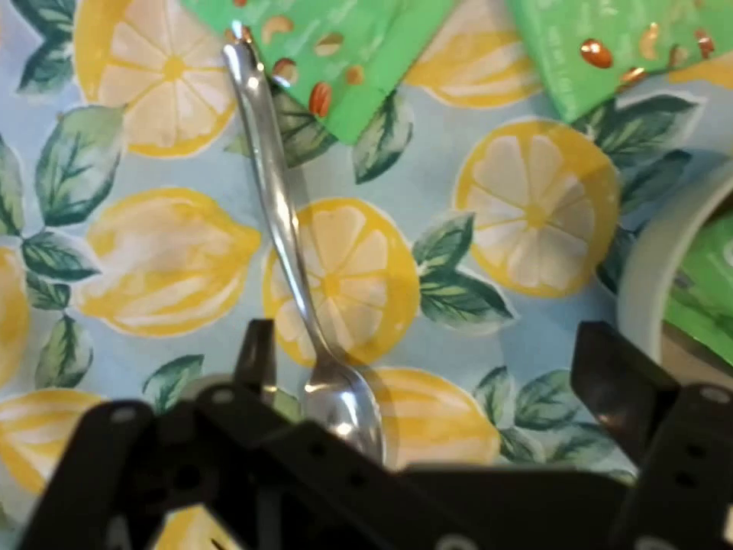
What's the range from the camera to the green packet near (337, 57)?
a) 12 cm b) 23 cm

b

What's the distance to the silver spoon near (293, 257) from the camera position?
a) 25 cm b) 16 cm c) 40 cm d) 10 cm

a

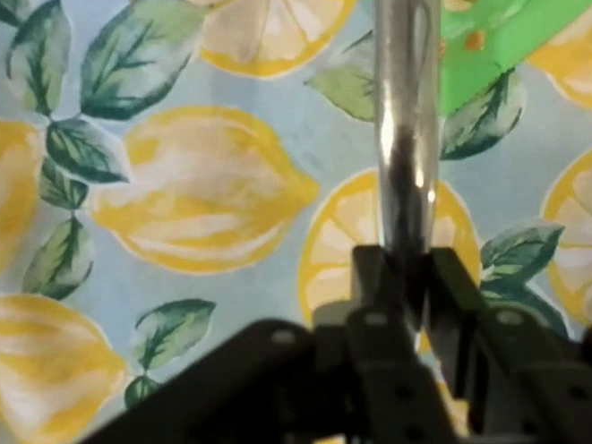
What's the range from the camera to the silver spoon near (407, 75)?
a) 4 cm b) 16 cm c) 2 cm d) 8 cm

b

What's the distance to the lemon-print cloth near (199, 187) from the camera position?
a) 26 cm b) 49 cm

a

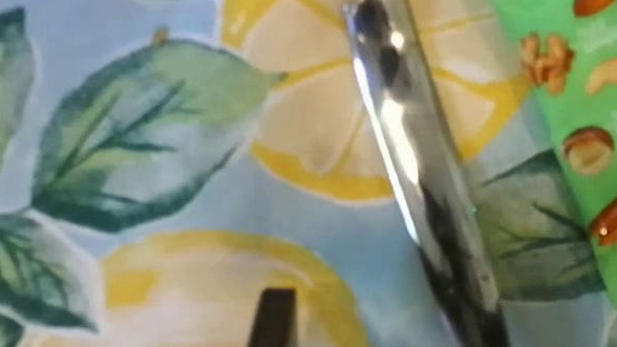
What's the range from the camera to the silver spoon near (448, 241)?
a) 17 cm b) 36 cm c) 4 cm d) 8 cm

a

What's the distance to the point at (515, 309) from the camera position?
a) 9 cm b) 2 cm c) 18 cm d) 5 cm

c

